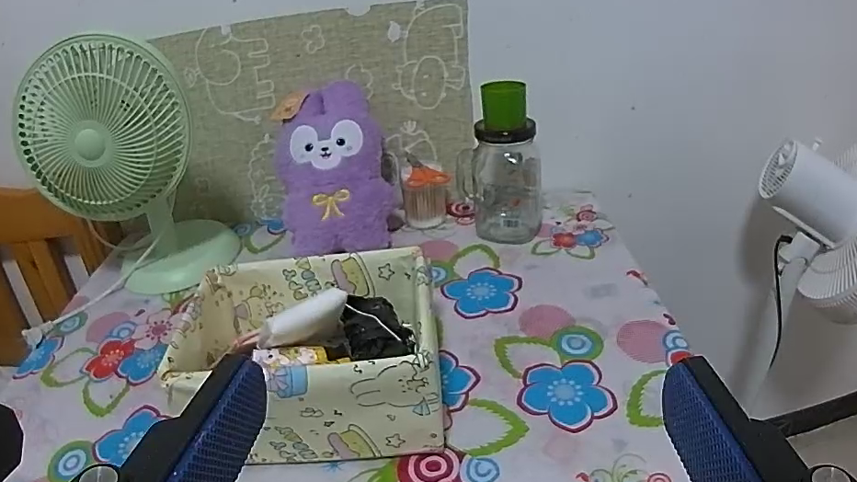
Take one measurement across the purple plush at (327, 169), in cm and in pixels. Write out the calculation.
Actual size ≈ 12.9 cm
Opposite edges: (279, 177), (381, 161)
Size in the image = √((381 - 279)² + (177 - 161)²) = 103 px
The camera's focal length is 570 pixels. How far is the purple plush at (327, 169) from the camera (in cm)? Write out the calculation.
Depth = focal length × actual size / size in the image = 570 × 12.9 / 103 = 71.4 cm
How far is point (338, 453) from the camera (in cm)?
38.3
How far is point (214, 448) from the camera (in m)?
0.08
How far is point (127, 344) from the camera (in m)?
0.53
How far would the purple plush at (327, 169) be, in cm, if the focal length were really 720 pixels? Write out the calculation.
Depth = focal length × actual size / size in the image = 720 × 12.9 / 103 = 90.2 cm
